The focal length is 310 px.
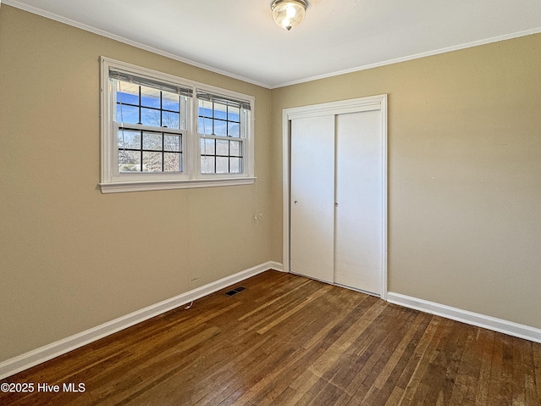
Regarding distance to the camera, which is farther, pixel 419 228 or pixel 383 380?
pixel 419 228

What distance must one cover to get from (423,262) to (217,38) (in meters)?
2.90

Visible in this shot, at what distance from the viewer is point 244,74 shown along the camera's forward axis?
3.65 metres

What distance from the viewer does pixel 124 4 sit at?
2105mm

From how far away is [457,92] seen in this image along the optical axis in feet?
9.27

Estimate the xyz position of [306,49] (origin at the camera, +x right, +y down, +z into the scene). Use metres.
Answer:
(0.34, -1.44, 2.87)

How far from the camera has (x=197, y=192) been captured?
3.35 meters

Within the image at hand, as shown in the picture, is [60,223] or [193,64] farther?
[193,64]

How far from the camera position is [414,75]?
10.1 feet

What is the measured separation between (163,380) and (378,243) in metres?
2.47

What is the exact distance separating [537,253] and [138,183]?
3.49 meters

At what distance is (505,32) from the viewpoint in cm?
250

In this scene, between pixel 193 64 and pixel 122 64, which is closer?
pixel 122 64

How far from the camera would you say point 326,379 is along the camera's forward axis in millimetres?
2095

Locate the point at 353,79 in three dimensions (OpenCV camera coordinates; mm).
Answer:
(943, -1406, 3473)

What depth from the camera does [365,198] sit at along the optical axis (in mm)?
3516

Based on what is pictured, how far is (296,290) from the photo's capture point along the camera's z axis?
3.65 m

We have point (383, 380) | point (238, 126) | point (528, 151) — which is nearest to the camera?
point (383, 380)

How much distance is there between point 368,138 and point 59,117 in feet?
9.64

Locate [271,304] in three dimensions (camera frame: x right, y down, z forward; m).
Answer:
(0.01, 1.08, 3.25)

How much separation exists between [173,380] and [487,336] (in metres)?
2.58

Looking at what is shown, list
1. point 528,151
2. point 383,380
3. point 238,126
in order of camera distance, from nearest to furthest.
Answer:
1. point 383,380
2. point 528,151
3. point 238,126

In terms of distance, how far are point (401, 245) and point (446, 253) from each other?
0.42 m
